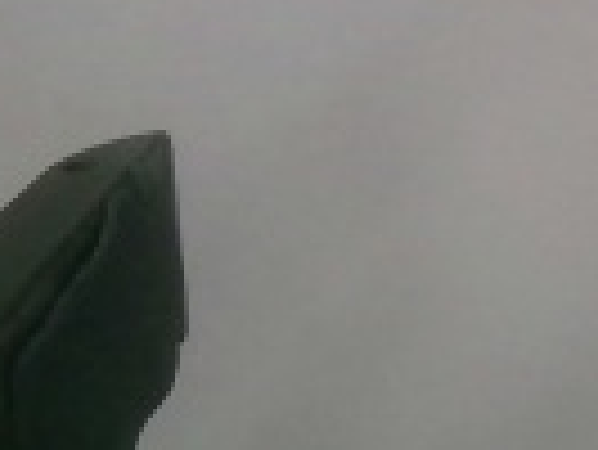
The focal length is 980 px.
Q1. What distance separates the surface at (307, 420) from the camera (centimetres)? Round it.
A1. 17cm.

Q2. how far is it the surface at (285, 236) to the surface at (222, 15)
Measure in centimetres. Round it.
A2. 5cm.

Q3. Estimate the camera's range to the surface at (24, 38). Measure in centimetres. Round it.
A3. 19cm.

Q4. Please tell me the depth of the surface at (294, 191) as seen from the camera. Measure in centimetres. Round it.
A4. 19cm.

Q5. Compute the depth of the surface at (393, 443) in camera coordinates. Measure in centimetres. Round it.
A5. 17cm.

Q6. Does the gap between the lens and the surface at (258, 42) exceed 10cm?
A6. Yes.

